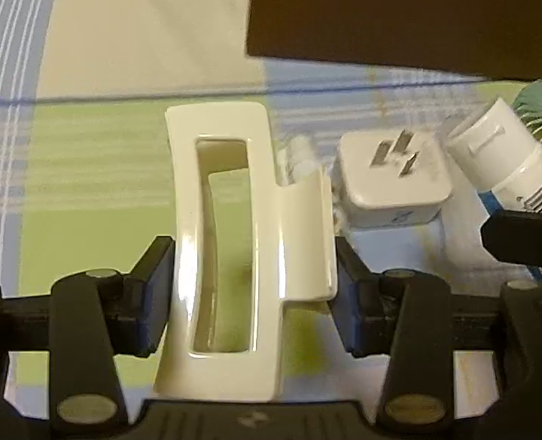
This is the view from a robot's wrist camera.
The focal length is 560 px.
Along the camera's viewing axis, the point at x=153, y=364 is 25 centimetres out.
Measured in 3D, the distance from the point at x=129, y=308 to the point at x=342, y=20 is 26 centimetres.
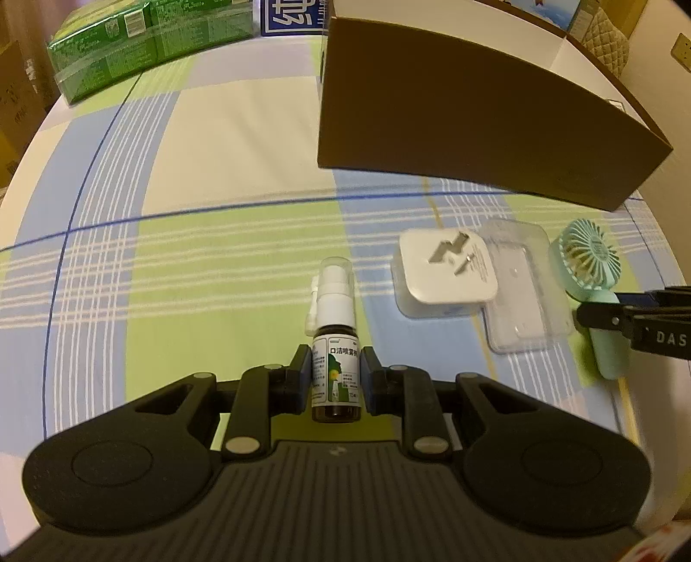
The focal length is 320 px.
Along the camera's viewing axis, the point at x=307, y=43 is 34 centimetres out.
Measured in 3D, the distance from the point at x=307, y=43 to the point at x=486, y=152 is 29 centimetres.
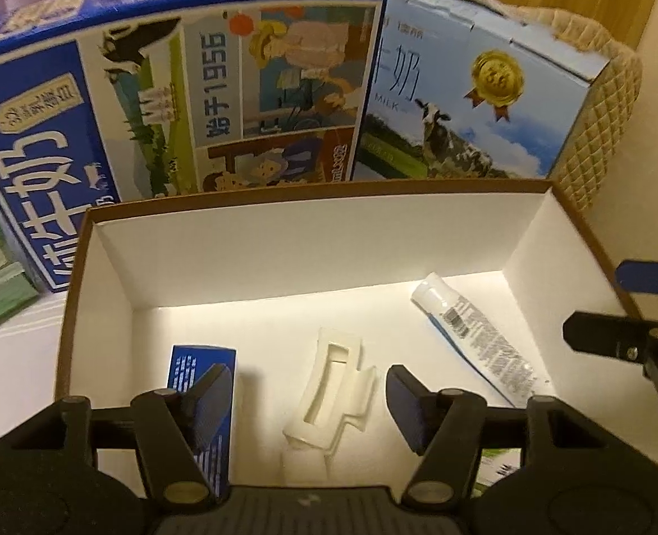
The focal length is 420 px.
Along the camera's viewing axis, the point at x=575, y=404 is 28 centimetres out.
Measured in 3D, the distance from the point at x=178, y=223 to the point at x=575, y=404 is 33 centimetres.
